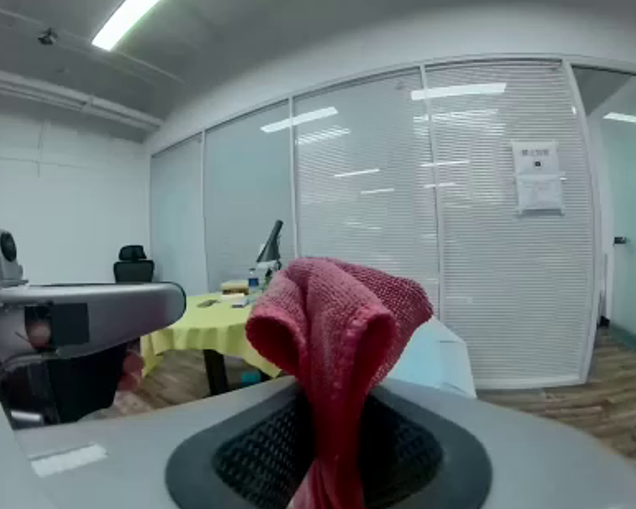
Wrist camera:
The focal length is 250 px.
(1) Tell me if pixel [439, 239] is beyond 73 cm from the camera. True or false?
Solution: True.
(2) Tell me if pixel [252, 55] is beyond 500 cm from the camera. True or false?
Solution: False.
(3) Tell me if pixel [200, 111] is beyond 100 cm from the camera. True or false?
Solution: True.
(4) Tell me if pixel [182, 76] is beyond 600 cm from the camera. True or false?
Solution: False.
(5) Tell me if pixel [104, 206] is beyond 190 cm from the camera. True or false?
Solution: True.
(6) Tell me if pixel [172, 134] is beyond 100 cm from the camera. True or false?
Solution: True.
